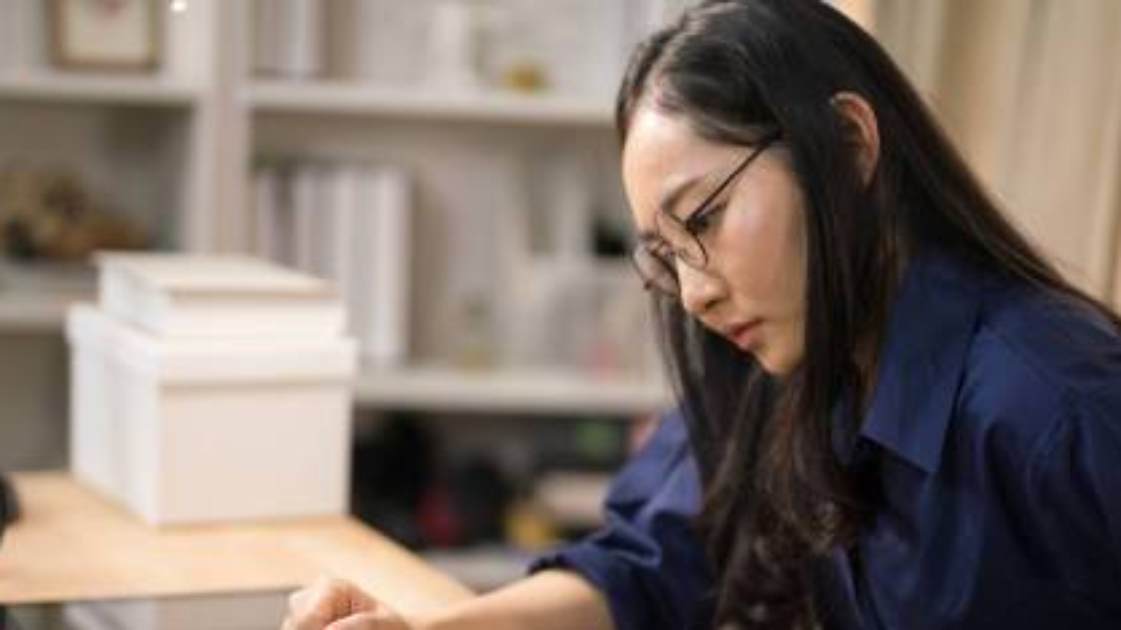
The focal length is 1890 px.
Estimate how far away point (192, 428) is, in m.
1.962
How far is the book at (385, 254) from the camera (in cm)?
291.8
